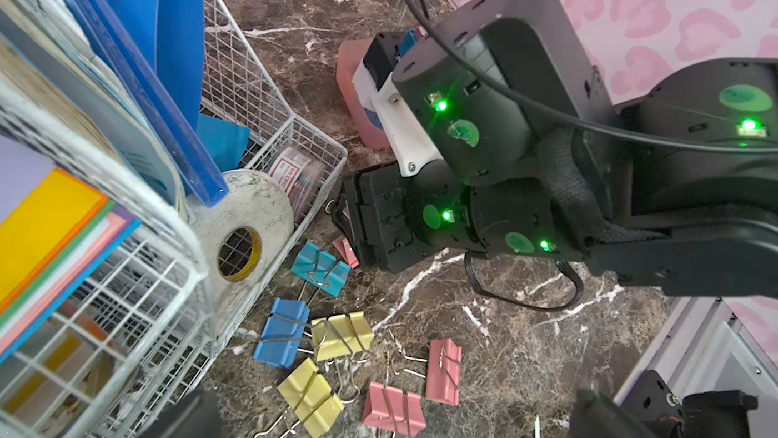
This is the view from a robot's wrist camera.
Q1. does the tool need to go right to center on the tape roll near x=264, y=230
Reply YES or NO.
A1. NO

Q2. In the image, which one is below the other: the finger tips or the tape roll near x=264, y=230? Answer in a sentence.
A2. The finger tips appear below the tape roll near x=264, y=230 in the image.

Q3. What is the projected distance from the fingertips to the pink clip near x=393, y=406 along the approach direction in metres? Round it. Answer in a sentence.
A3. Ignoring sideways offset, the pink clip near x=393, y=406 is ahead of the fingertips along the gripper's axis by 0.15 metres.

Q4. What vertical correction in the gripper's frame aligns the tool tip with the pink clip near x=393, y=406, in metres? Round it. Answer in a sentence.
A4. The up/down offset of the pink clip near x=393, y=406 from the tool axis, in the gripper's frame, is 0.21 metres down.

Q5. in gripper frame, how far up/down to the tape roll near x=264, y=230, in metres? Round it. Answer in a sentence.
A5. In the gripper's frame, the vertical correction needed to align with the tape roll near x=264, y=230 is 0.07 metres down.

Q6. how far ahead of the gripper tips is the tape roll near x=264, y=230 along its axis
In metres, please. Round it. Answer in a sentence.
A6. Moving straight along its axis, the tool tip reaches the level of the tape roll near x=264, y=230 after 0.20 metres.

